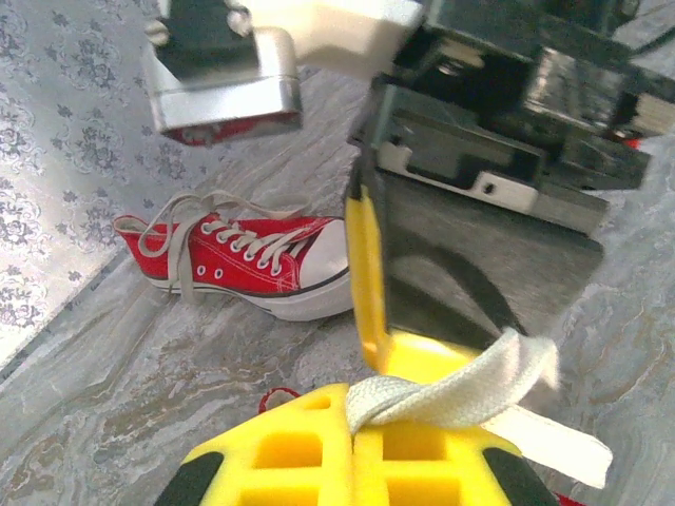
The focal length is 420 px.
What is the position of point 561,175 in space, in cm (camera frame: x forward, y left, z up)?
(10.0, -5.3, 1.9)

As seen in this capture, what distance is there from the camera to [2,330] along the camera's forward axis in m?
0.407

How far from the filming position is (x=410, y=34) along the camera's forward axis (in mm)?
100

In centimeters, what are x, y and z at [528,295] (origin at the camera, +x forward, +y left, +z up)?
(10.0, -4.5, -1.0)

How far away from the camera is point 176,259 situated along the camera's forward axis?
0.330 meters

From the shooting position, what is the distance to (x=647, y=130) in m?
0.088

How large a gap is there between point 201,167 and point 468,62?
1.711ft

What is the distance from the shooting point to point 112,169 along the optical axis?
0.467 m

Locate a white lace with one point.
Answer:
(454, 392)

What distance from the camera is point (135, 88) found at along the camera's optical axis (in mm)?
473

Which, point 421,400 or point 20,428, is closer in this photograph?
point 421,400

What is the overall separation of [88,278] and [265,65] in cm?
45.5

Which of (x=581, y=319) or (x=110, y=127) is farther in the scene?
(x=110, y=127)

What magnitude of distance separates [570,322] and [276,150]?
0.386 metres

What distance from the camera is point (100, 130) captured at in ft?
1.482

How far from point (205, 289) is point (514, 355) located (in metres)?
0.307

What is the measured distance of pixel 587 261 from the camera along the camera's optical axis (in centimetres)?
9.9

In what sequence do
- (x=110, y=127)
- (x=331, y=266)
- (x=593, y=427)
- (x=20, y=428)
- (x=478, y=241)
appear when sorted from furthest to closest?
1. (x=110, y=127)
2. (x=20, y=428)
3. (x=331, y=266)
4. (x=593, y=427)
5. (x=478, y=241)
